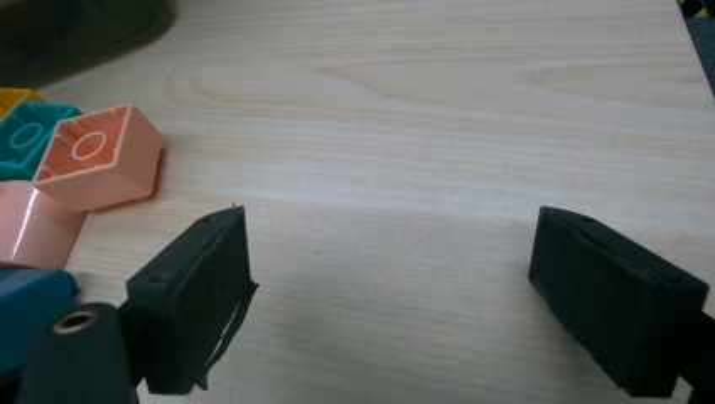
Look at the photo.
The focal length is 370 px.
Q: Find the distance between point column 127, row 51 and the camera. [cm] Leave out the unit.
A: 20.8
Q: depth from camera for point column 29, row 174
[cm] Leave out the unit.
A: 13.7
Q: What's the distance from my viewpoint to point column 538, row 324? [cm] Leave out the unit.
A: 9.6
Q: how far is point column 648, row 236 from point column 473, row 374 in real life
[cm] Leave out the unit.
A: 6.4
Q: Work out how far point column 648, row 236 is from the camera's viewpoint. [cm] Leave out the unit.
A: 10.3
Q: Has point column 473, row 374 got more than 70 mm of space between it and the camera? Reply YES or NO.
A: YES
